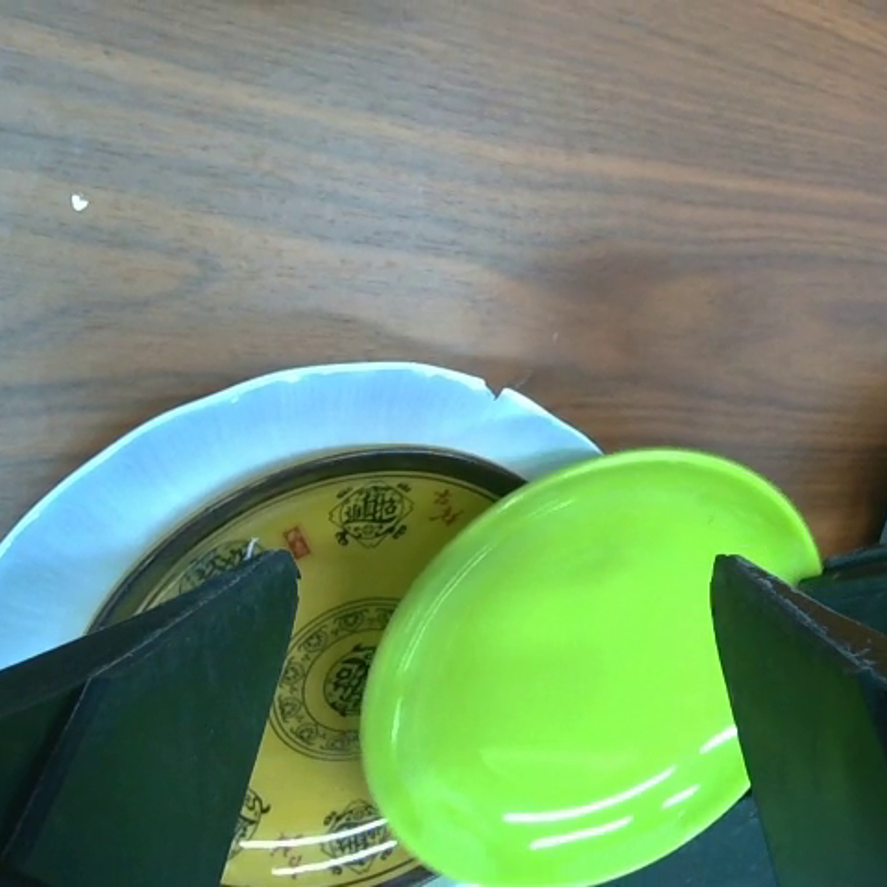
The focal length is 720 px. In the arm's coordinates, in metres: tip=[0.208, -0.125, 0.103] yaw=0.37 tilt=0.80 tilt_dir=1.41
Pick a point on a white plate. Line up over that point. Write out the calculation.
White plate: at (47, 577)
Spot straight below the gripper: (414, 507)
Offset right in the image ~ -0.085 m
Offset up in the image ~ -0.006 m
Image right, in the arm's axes = (cos(yaw), sin(yaw)) = (cos(0.37), sin(0.37)) = (0.932, 0.362)
Image up, in the arm's axes = (-sin(yaw), cos(yaw)) = (-0.362, 0.932)
Move = offset right * image right + offset up * image up = -0.085 * (0.932, 0.362) + (-0.006) * (-0.362, 0.932) = (-0.077, -0.036) m
New position = tip + move = (0.208, -0.125) + (-0.077, -0.036) = (0.131, -0.161) m
Distance to move = sqrt((-0.077)**2 + (-0.036)**2) = 0.085 m
Lined up before moving (within 0.02 m)? 0.085 >= 0.02, so no
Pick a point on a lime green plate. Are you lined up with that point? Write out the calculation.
Lime green plate: at (549, 729)
Spot straight below the gripper: (414, 507)
Offset right in the image ~ 0.038 m
Offset up in the image ~ -0.073 m
Image right, in the arm's axes = (cos(yaw), sin(yaw)) = (cos(0.37), sin(0.37)) = (0.932, 0.362)
Image up, in the arm's axes = (-sin(yaw), cos(yaw)) = (-0.362, 0.932)
Move = offset right * image right + offset up * image up = 0.038 * (0.932, 0.362) + (-0.073) * (-0.362, 0.932) = (0.062, -0.054) m
New position = tip + move = (0.208, -0.125) + (0.062, -0.054) = (0.270, -0.179) m
Distance to move = sqrt(0.062**2 + (-0.054)**2) = 0.082 m
Lined up (within 0.02 m)? 0.082 >= 0.02, so no
